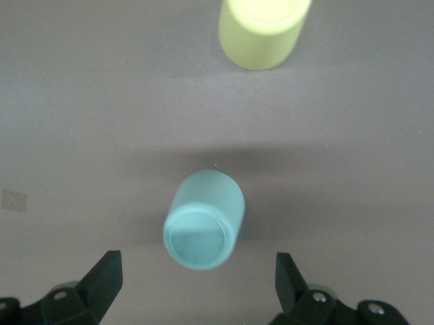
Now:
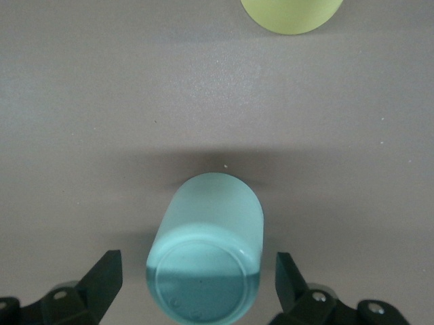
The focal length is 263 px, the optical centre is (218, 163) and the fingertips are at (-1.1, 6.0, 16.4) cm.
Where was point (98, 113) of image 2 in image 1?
[122, 129]
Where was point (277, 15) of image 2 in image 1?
[247, 56]
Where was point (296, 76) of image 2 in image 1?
[263, 99]
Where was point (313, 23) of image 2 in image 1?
[274, 61]
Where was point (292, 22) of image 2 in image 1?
[259, 61]
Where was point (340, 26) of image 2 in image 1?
[293, 63]
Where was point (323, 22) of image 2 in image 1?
[280, 60]
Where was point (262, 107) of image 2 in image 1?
[240, 122]
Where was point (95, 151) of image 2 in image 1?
[120, 156]
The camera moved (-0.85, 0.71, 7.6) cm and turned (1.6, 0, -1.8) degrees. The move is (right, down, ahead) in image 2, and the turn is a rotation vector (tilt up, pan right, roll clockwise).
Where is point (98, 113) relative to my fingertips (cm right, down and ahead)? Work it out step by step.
Match in image 1: (122, 129)
Lens distortion: small
With the camera's turn undone = (122, 129) rotated by (-1.6, 0, 1.8) degrees = (123, 133)
Shift in x = 123 - 98 = 25 px
Pixels from centre = 123 - 218 = -95 px
Depth = (focal length * move right - pixels from centre * move ahead) / shift = (263 * (-0.85) - (-95) * 7.6) / 25 = (-223.55 - (-722)) / 25 = 498.45 / 25 = 19.9 cm
Right of the camera = (x - centre x) * depth / focal length = (98 - 218) * 19.9 / 263 = -9.1 cm
Down from the camera = (y - centre y) * depth / focal length = (113 - 163) * 19.9 / 263 = -3.8 cm
Offset = (right, down, depth) - fingertips = (-9.1, -3.8, 19.9) - (-1.1, 6.0, 16.4) = (-8.0, -9.8, 3.5) cm
Would closing now pinch that exact spot? no
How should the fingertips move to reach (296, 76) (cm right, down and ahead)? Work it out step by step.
Match in image 1: (263, 99)
Lens distortion: small
With the camera's turn undone = (263, 99) rotated by (-1.6, 0, 1.8) degrees = (265, 108)
Shift in y = 108 - 76 = 32 px
Pixels from centre = 108 - 163 = -55 px
Depth = (focal length * move down - pixels from centre * move ahead) / shift = (263 * 0.71 - (-55) * 7.6) / 32 = (186.73 - (-418)) / 32 = 604.73 / 32 = 18.9 cm
Right of the camera = (x - centre x) * depth / focal length = (296 - 218) * 18.9 / 263 = 5.6 cm
Down from the camera = (y - centre y) * depth / focal length = (76 - 163) * 18.9 / 263 = -6.3 cm
Offset = (right, down, depth) - fingertips = (5.6, -6.3, 18.9) - (-1.1, 6.0, 16.4) = (6.7, -12.3, 2.5) cm
Would closing now pinch that exact spot? no
